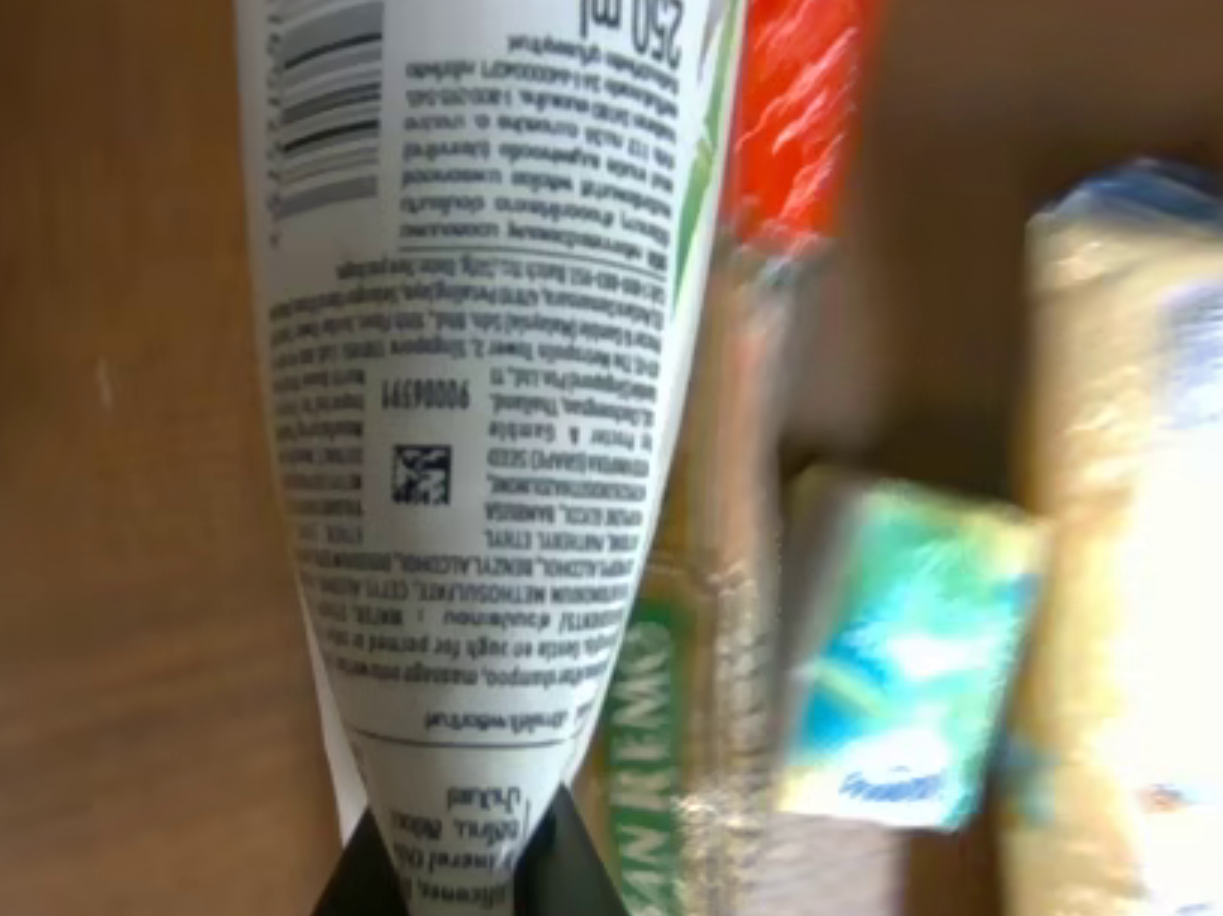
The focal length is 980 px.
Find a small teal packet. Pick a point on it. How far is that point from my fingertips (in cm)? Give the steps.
Where the fingertips would meet: at (472, 837), depth ≈ 9.5 cm
Small teal packet: at (914, 581), depth ≈ 20.7 cm
Forward = object depth - fingertip depth = 20.7 - 9.5 = 11.2 cm
Right of the fingertips ≈ 9.3 cm
Down from the fingertips ≈ -1.5 cm
Total distance = √(forward² + right² + down²) = √(11.2² + 9.3² + (-1.5)²) = 14.6 cm
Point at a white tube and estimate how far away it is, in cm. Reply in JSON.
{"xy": [488, 88], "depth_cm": 6.7}
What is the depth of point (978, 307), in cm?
23.9
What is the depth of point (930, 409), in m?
0.24
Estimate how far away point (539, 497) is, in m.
0.07
